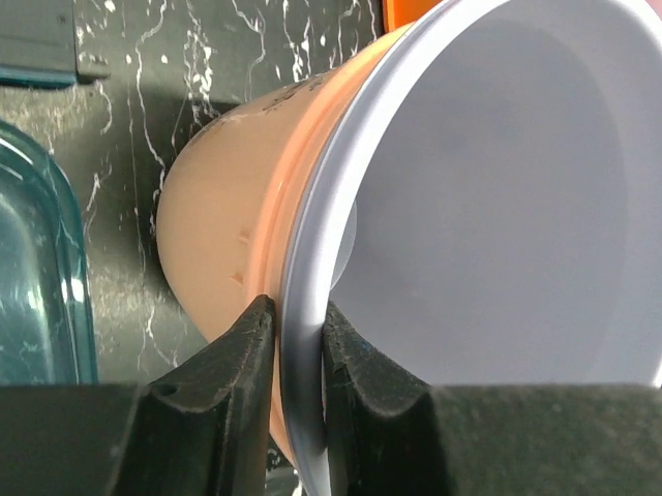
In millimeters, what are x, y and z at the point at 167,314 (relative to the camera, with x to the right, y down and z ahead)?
(-141, 57, 374)

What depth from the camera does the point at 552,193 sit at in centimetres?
28.3

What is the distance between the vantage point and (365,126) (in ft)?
0.404

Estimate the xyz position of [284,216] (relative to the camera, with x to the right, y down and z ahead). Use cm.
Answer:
(-1.5, -1.0, 14.0)

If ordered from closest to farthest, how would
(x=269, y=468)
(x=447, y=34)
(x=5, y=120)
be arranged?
(x=447, y=34) → (x=5, y=120) → (x=269, y=468)

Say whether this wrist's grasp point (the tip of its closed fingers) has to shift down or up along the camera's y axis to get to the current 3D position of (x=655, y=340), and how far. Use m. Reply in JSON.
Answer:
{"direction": "down", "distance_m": 0.032}

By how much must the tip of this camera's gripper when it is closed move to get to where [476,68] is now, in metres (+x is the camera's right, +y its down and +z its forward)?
(0.088, -0.114, 0.091)

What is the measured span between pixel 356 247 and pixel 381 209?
36 mm

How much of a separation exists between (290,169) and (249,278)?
3.9cm

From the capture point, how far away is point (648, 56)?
20.0cm

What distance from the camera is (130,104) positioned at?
32.6 cm

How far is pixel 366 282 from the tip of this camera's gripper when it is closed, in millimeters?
203

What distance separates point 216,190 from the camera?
0.211 metres

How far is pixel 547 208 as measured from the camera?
0.287 metres

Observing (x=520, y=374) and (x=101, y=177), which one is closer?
(x=520, y=374)

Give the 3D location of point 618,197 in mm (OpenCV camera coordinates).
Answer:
(164, -29, 264)

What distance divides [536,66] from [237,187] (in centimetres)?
16.3

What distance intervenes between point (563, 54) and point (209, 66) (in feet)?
0.845

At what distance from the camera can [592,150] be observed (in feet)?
0.854

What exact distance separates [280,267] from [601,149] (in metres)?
0.215

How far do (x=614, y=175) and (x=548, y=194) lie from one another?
0.117ft

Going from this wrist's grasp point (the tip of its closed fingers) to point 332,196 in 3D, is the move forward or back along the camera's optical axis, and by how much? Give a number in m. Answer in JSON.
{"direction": "back", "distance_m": 0.027}

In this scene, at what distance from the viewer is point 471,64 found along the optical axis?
236mm

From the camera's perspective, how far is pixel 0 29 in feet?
0.778

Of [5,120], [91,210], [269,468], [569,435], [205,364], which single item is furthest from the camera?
[269,468]

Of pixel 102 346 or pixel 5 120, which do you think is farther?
pixel 102 346

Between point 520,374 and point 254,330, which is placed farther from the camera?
point 520,374
